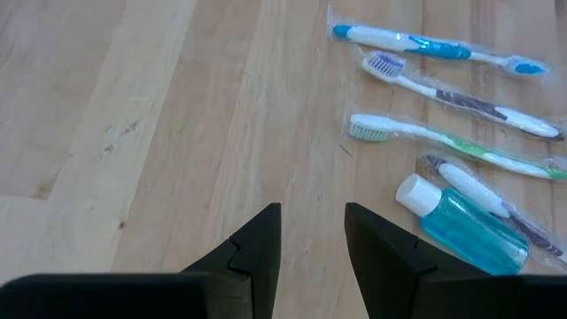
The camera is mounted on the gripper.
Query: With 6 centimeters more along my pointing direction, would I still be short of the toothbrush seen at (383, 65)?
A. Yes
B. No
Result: A.
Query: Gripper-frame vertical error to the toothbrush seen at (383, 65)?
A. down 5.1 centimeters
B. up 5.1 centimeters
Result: B.
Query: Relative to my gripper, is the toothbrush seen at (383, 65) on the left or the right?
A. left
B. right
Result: B.
